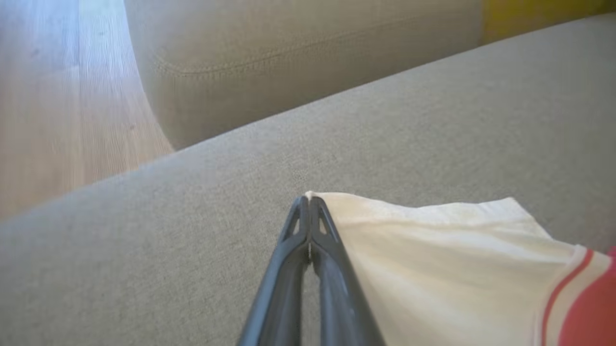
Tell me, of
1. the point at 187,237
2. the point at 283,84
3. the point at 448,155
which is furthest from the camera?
the point at 283,84

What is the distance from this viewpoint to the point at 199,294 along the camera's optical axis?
0.432 ft

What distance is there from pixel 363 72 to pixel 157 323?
13.83 inches

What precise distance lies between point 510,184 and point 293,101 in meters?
0.252

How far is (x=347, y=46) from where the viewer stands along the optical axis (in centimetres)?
31.6

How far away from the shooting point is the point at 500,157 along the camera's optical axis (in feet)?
0.562

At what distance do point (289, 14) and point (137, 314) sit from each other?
330 mm

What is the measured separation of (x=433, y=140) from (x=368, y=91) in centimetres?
7.3

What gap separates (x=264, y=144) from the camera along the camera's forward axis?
0.184 metres

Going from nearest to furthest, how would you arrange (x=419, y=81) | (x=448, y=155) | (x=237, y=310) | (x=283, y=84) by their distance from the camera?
(x=237, y=310) < (x=448, y=155) < (x=419, y=81) < (x=283, y=84)

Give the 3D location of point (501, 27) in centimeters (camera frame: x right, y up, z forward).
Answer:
(33.0, 23.6, 38.3)

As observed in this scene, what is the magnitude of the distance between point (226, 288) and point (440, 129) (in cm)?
18.8

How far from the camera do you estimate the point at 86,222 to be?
0.155 meters

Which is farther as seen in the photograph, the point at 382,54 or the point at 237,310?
the point at 382,54

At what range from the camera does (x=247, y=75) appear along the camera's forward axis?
295 mm

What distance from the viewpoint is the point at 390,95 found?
0.686ft

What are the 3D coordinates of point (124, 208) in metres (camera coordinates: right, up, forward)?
(-0.126, -0.029, 0.160)

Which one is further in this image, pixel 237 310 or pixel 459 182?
pixel 459 182

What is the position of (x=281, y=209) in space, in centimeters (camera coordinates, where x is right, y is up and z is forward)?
(-1.7, -2.8, 15.5)

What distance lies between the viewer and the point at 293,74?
31.0 centimetres

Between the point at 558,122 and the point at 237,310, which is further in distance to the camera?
the point at 558,122

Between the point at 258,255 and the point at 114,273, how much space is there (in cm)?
8.8

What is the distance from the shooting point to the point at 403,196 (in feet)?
0.517
